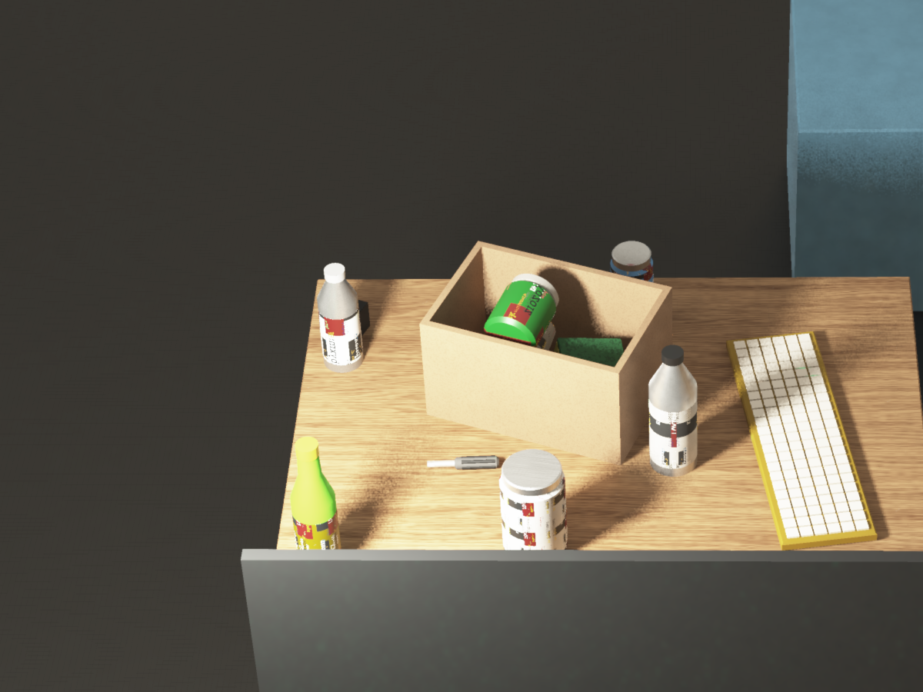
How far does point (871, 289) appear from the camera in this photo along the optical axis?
435.3 cm

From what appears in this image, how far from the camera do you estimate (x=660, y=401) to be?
3.981 metres

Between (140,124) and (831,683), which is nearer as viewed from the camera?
(831,683)

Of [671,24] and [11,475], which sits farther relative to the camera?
[671,24]

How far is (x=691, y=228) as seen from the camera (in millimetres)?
5668

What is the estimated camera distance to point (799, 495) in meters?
3.995

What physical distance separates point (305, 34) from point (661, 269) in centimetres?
111.5

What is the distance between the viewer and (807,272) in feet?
17.690

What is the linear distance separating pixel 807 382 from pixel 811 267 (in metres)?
1.234

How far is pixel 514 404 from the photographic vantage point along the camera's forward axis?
161.45 inches

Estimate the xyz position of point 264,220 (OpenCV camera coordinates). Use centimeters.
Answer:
(-38.8, -24.8, 576.1)

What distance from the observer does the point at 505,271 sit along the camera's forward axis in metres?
4.218

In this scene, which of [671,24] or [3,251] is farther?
[671,24]

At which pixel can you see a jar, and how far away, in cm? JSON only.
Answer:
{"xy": [533, 501], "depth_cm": 385.8}

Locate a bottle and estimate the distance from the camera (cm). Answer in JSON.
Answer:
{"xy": [339, 321], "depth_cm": 420.8}

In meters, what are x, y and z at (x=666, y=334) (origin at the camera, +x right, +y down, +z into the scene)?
(0.291, -0.017, 4.141)

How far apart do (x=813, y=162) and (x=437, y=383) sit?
1.332 metres

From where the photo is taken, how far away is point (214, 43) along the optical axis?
6248mm

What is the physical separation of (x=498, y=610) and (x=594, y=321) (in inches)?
23.20
